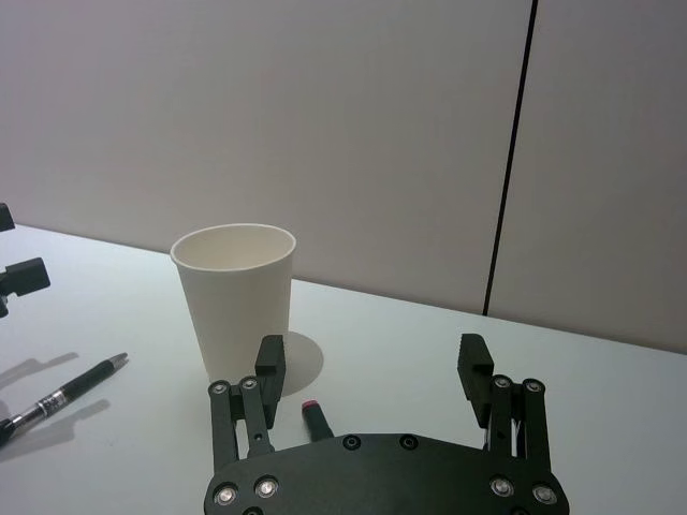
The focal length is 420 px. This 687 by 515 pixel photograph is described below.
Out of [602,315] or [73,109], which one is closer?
[602,315]

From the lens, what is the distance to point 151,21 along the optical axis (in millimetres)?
451

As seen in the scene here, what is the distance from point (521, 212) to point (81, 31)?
53.2cm

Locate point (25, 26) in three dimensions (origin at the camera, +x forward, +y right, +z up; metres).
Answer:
(0.514, -0.393, 0.284)

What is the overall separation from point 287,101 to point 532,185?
0.254 m

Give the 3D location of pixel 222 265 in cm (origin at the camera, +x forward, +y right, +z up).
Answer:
(34.4, -10.0, -0.7)

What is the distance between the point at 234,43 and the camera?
0.427 metres

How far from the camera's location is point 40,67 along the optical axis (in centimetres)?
53.1

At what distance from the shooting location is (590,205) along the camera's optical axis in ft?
1.204

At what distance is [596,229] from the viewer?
14.68 inches

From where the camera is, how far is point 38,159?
0.599 metres

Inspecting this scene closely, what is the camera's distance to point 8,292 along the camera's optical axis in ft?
0.801

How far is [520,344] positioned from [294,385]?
0.708 ft

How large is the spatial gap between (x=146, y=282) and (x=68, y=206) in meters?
0.235

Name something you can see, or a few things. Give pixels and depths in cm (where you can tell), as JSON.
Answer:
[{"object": "pen holder", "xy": [237, 295], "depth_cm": 28.0}, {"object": "silver band", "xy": [61, 399]}]

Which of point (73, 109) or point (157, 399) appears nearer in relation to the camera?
point (157, 399)

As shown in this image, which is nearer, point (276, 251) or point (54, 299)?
point (276, 251)

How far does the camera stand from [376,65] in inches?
15.25
